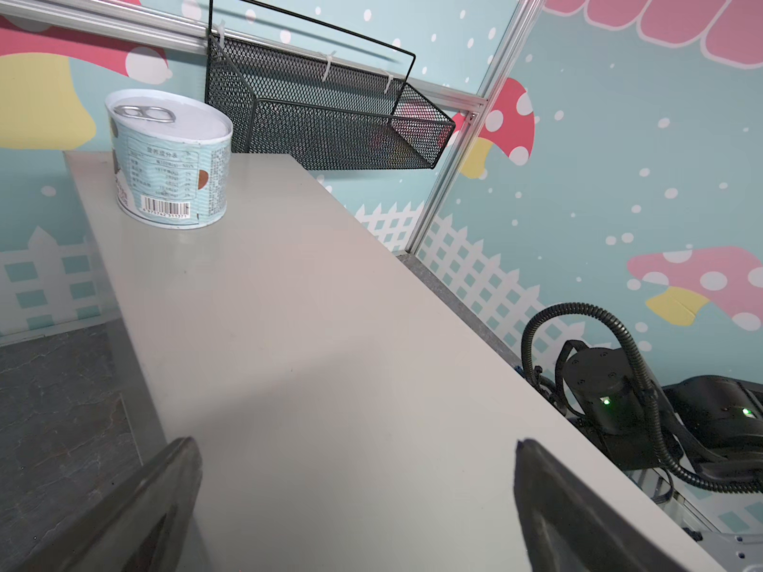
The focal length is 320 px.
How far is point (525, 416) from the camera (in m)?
0.206
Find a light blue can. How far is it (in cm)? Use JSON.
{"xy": [171, 134], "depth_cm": 19.9}
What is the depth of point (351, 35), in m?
0.536
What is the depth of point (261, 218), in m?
0.272
